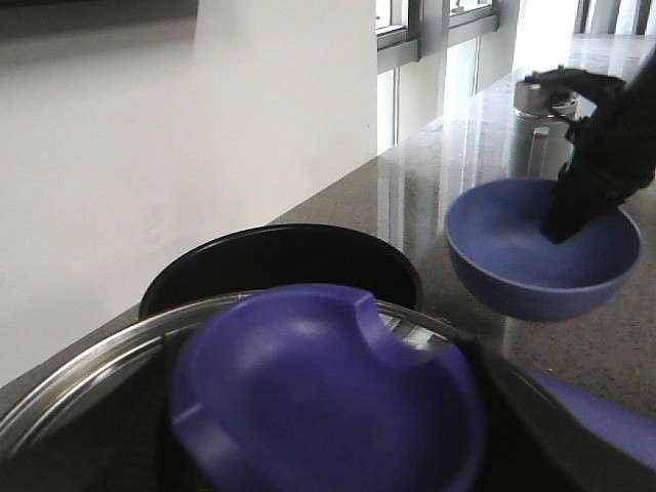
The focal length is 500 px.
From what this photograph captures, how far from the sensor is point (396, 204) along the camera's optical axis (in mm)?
738

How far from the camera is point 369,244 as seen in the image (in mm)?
365

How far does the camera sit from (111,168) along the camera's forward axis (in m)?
0.480

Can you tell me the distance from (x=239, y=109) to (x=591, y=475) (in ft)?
1.928

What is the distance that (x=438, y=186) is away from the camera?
0.791 m

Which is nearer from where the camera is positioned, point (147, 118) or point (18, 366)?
point (18, 366)

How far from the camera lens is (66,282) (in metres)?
0.469

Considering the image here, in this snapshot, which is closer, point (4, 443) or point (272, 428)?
point (272, 428)

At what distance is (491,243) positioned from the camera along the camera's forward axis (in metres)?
0.478

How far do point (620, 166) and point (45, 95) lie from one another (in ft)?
1.518

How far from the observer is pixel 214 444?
7.7 centimetres

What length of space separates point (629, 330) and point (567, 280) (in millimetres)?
87

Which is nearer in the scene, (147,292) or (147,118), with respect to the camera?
(147,292)

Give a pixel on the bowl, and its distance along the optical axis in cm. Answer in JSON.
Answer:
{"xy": [513, 241], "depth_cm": 48.1}

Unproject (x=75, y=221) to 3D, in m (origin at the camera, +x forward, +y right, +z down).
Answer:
(0.463, -0.230, -0.003)

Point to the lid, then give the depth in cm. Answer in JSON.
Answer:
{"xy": [62, 395], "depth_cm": 15.3}

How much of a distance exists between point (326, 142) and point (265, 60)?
18.6 cm

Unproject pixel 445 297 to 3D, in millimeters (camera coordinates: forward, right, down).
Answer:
(526, 122, 75)

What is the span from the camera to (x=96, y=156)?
466 mm
